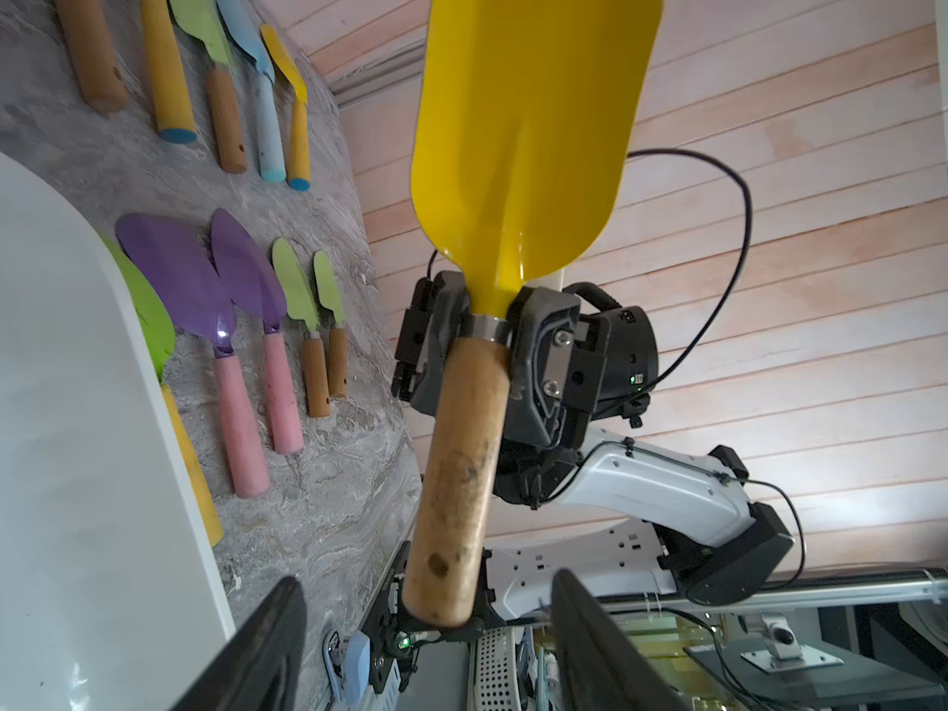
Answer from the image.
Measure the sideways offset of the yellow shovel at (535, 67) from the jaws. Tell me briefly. Something like 0.031m to the right.
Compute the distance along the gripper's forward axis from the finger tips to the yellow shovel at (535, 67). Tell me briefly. Approx. 0.076m.
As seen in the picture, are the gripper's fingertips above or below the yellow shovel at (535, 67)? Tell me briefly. The gripper's fingertips appear below the yellow shovel at (535, 67) in the picture.
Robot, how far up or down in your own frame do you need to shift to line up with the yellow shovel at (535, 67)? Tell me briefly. Moving 0.107m up aligns it.
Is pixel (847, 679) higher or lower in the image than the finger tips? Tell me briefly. In the image, pixel (847, 679) appears lower than the finger tips.
